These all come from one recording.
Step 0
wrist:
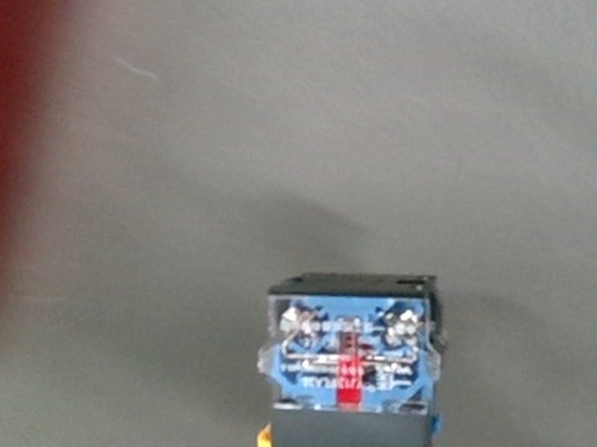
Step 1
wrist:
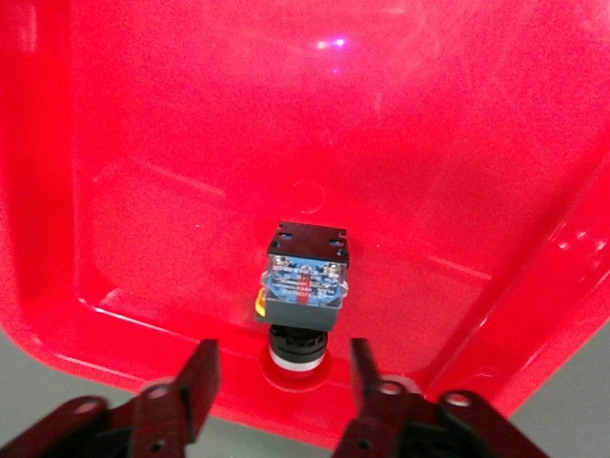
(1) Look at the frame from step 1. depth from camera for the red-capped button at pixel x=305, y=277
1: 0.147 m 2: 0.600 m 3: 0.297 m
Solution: 1: 0.147 m
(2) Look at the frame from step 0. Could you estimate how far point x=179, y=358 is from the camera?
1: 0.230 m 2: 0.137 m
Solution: 1: 0.230 m
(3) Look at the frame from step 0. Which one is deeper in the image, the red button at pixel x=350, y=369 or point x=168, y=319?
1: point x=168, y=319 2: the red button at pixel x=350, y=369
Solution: 1: point x=168, y=319
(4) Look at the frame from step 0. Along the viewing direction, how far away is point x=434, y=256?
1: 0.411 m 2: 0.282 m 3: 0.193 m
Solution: 3: 0.193 m
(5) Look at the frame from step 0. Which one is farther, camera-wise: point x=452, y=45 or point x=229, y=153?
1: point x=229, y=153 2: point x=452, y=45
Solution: 1: point x=229, y=153
